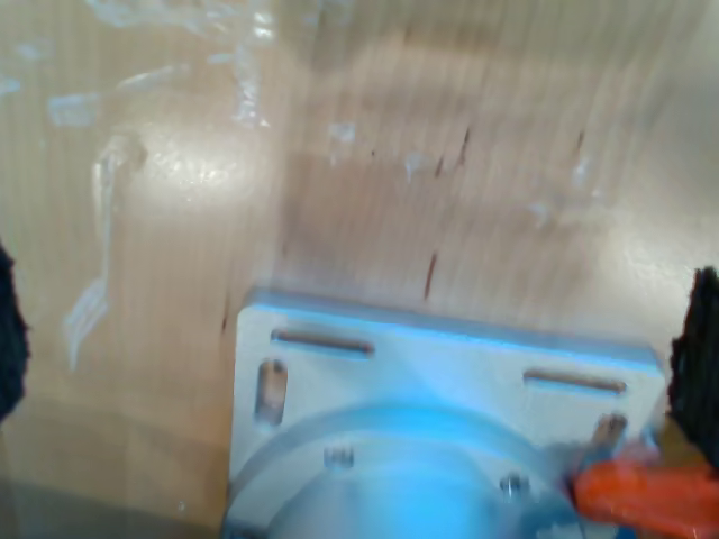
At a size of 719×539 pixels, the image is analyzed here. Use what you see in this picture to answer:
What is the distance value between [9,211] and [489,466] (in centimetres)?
15.7

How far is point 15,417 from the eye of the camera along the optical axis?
9.43 inches

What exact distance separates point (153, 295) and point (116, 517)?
0.110 meters

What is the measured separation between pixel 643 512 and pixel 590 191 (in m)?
0.096

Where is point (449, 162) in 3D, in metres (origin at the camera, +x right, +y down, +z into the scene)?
(0.022, -0.028, 0.181)

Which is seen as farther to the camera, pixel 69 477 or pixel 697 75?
pixel 69 477

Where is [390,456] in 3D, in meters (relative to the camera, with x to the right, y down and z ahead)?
(0.007, 0.055, 0.200)

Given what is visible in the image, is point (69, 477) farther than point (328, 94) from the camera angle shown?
Yes

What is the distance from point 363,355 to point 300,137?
67 millimetres

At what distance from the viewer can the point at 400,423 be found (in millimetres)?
203

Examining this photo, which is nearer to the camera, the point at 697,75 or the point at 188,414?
the point at 697,75

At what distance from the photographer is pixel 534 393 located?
0.207 metres

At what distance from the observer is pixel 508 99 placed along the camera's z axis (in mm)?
172

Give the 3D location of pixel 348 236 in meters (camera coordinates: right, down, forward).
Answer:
(-0.005, -0.009, 0.195)

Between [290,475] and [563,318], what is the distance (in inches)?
3.77

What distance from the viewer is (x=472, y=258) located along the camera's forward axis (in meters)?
0.196

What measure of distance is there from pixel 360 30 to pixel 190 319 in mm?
102

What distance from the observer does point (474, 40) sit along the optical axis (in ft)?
0.541

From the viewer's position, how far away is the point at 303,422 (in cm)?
21.4

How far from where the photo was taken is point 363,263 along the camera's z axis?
0.653 ft

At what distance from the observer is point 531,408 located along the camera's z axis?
0.210m
